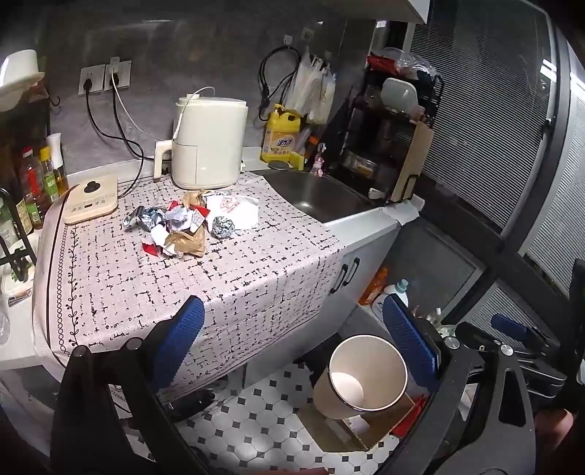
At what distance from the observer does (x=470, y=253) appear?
0.71 m

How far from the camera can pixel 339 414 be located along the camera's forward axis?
18.74 inches

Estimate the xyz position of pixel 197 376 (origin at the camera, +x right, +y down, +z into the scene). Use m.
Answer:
(-0.206, 0.311, 0.388)

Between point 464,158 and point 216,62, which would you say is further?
point 464,158

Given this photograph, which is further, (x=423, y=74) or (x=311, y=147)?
(x=311, y=147)

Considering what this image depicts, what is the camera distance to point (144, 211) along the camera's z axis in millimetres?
377

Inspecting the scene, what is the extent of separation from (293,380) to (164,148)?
3.923ft

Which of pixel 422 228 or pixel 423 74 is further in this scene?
pixel 422 228

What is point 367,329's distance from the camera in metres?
1.07

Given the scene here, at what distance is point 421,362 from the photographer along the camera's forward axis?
0.233ft

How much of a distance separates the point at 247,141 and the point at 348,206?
468 mm

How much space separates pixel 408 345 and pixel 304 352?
1.13 meters

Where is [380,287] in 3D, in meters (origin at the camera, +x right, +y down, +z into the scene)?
(0.428, 0.262, 1.019)

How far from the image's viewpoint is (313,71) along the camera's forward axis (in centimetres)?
72.0

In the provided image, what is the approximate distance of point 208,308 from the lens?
1.052 ft

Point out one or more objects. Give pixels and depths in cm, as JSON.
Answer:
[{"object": "sink", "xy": [322, 194], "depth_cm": 89.9}, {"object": "tiled floor", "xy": [271, 420], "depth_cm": 81.0}, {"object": "white printed wrapper", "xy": [238, 212], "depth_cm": 48.0}, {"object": "worktop", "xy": [234, 278], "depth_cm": 37.1}, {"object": "cream air fryer", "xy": [208, 143], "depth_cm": 51.0}, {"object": "foil ball", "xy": [223, 227], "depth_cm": 43.4}]

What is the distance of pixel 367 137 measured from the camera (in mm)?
956

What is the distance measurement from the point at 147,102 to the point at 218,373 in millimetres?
794
